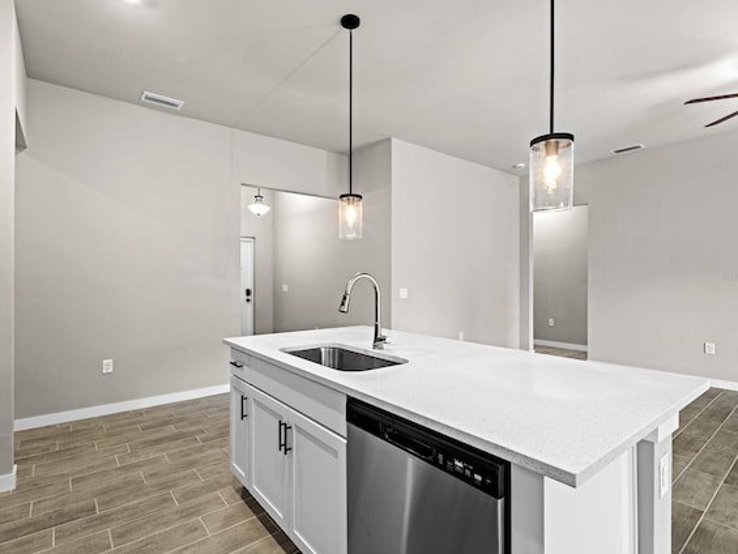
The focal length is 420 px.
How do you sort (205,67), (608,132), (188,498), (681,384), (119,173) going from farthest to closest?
(608,132)
(119,173)
(205,67)
(188,498)
(681,384)

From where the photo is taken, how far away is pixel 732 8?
2.50 m

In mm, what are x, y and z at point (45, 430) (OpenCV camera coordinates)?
(-2609, 1234, 3258)

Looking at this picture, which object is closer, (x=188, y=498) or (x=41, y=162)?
(x=188, y=498)

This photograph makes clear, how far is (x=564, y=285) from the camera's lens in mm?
7718

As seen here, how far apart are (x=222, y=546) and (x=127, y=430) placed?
73.5 inches

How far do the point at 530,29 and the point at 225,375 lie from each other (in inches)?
160

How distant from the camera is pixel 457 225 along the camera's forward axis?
5620 millimetres

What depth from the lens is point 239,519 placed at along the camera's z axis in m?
2.15

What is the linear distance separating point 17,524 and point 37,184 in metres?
2.51

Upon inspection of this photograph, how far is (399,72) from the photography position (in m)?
3.24

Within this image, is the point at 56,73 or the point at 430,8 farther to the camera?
the point at 56,73

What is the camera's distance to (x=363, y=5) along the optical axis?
2.42m

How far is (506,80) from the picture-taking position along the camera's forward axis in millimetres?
3412

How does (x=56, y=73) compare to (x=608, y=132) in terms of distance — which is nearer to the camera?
(x=56, y=73)

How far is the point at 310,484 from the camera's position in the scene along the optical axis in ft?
5.57

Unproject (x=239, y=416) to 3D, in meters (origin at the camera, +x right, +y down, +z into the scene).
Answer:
(-0.73, 0.78, 2.32)

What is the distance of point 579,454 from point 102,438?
136 inches

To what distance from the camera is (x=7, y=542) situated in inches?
76.0

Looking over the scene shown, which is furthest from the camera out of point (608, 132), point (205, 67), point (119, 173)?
point (608, 132)

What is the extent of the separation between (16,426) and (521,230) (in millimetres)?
6529

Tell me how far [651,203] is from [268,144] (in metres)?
4.72

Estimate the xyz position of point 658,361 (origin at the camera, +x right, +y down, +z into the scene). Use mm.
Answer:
(3571, 1039, 5258)
